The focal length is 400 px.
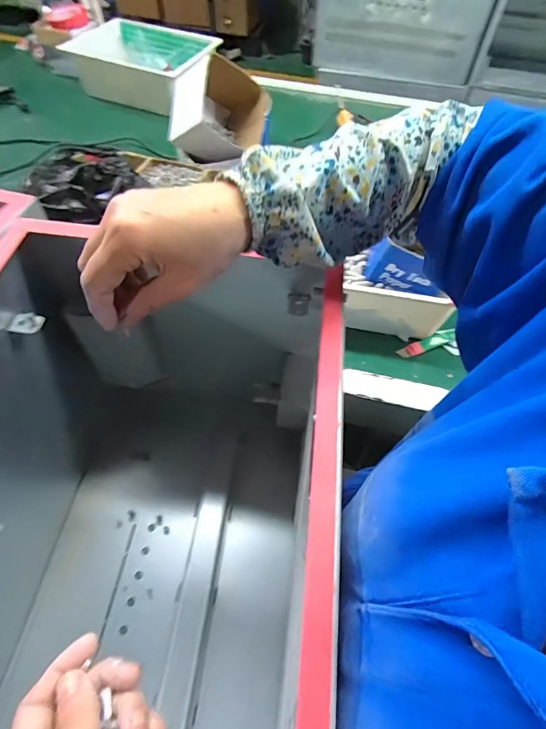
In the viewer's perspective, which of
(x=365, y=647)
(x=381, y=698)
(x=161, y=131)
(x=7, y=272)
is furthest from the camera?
(x=161, y=131)

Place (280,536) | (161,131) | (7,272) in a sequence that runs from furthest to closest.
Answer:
(161,131) → (280,536) → (7,272)

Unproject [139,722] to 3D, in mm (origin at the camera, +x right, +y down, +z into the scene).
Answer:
(-66, 178, 198)

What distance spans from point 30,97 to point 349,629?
5.173ft

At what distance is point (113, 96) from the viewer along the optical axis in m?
1.070

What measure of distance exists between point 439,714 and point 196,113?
797 millimetres

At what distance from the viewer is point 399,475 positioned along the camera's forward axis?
23.4 cm

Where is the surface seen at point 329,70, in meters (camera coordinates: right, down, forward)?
(0.188, -0.977, 1.320)

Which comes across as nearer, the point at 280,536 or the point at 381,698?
the point at 381,698

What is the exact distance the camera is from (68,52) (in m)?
0.983

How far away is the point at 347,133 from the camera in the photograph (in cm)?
26.8

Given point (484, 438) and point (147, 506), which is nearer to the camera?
point (484, 438)

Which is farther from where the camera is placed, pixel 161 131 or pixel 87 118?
pixel 87 118

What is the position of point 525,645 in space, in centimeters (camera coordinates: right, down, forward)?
(9.2, 10.2, 14.3)

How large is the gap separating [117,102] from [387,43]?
0.866 metres

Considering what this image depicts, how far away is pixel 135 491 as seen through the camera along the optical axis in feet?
1.729

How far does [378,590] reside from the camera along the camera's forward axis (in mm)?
212

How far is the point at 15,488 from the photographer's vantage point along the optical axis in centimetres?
45.7

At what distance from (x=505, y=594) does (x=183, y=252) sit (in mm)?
229

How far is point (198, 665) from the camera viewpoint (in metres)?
0.426

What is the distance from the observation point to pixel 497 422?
0.685 feet

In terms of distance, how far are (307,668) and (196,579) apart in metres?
0.308

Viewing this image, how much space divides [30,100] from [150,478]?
129.8 centimetres
